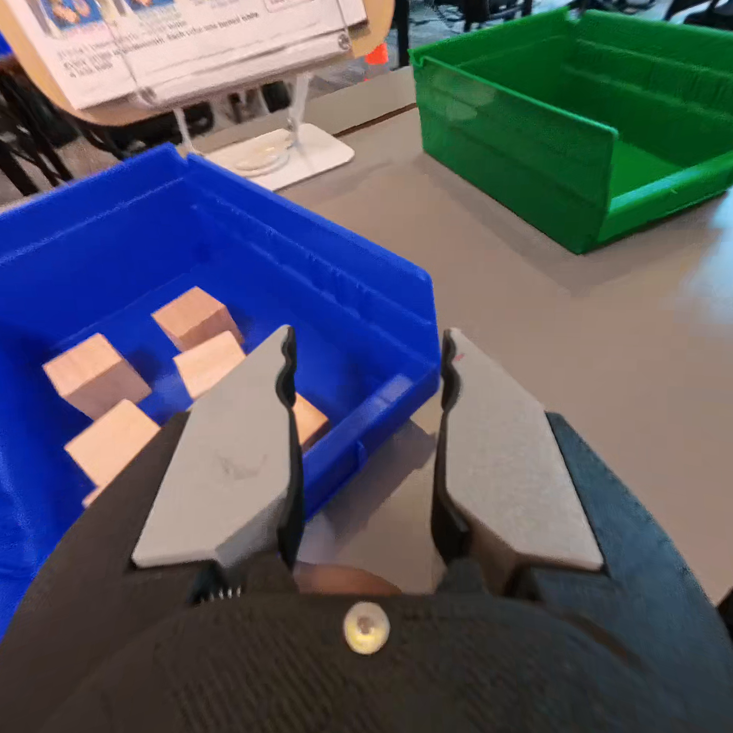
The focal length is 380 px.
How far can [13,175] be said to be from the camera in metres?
1.795

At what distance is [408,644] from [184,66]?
43.9cm

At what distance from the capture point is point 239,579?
0.067 meters

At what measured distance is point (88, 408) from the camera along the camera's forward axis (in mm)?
253

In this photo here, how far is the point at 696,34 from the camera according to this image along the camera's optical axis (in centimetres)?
34.0

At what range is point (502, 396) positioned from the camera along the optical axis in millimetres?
97

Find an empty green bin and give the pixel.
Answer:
(612, 127)

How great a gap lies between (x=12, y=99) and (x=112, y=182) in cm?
237.6

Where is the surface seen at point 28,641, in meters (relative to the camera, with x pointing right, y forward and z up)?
(-0.046, 0.052, -0.037)

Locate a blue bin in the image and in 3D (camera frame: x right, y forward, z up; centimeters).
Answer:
(66, 254), at (-23.7, 30.2, 8.9)

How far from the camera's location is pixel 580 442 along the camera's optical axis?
8.3cm

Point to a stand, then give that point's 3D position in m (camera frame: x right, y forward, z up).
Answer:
[183,1], at (-0.152, 0.316, 0.306)

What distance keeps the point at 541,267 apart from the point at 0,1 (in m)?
0.457

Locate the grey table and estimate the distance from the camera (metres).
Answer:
(603, 352), 0.259 metres

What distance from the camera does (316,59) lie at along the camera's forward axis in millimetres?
364

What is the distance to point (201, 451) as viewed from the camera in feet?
0.267

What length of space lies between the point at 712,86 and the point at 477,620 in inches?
20.09

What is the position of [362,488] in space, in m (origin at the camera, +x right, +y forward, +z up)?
(-0.002, 0.221, -0.071)
